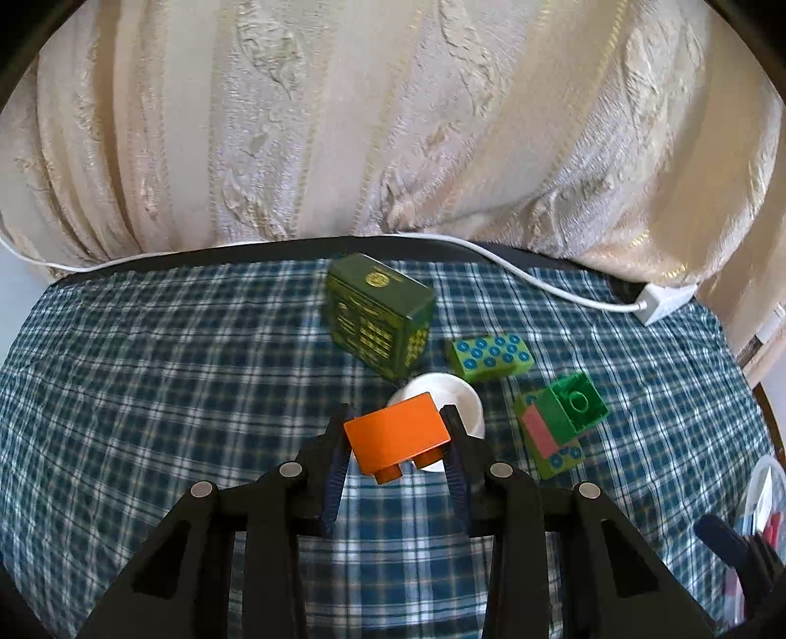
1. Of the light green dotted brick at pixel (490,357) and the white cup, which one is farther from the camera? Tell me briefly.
The light green dotted brick.
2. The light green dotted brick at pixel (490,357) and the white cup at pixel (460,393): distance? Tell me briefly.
Roughly 4.7cm.
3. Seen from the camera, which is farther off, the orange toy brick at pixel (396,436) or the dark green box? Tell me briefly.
The more distant is the dark green box.
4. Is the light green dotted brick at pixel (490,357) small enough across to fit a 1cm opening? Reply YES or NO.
NO
